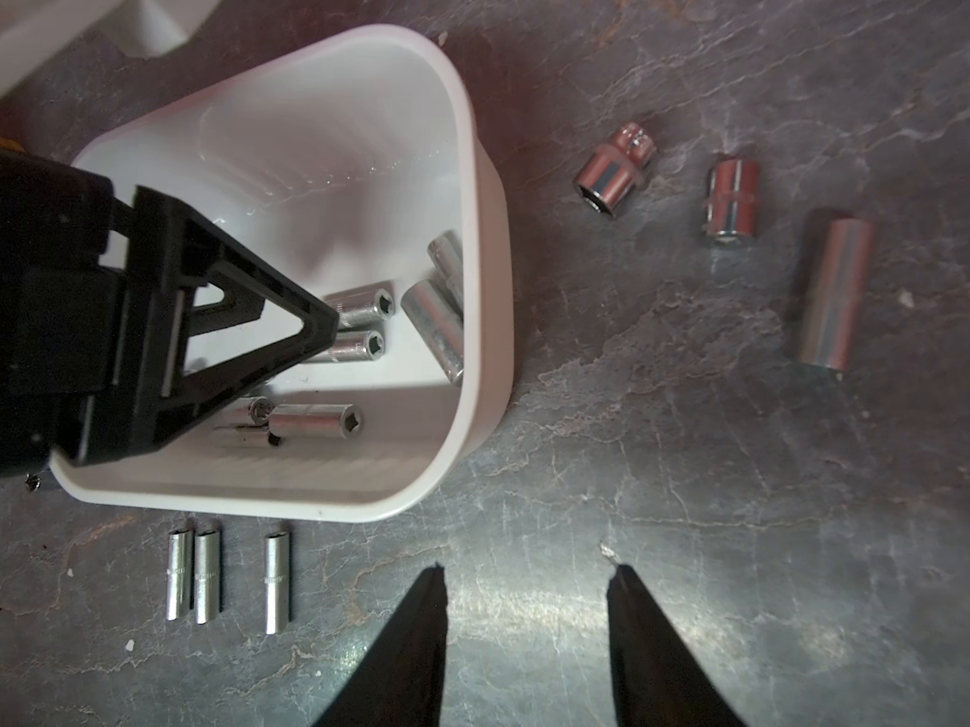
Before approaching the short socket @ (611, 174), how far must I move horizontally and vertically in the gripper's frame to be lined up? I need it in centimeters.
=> Go 3.4 cm right and 7.7 cm up.
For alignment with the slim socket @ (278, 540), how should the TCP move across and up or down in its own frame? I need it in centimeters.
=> You'd move 13.5 cm left and 9.6 cm down.
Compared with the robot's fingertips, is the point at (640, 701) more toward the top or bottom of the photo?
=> The point at (640, 701) is closer to the bottom edge than the robot's fingertips.
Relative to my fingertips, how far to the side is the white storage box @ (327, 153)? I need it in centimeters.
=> Best guess: 9.9 cm left.
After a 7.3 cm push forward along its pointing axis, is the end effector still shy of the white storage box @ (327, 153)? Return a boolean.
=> True
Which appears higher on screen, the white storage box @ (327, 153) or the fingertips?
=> The white storage box @ (327, 153) is higher in the image.
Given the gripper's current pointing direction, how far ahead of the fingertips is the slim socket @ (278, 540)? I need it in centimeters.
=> The slim socket @ (278, 540) is 9.8 cm ahead.
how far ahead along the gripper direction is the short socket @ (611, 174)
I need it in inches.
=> 4.4 in along the approach axis.
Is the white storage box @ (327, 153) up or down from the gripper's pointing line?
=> Move the gripper up.
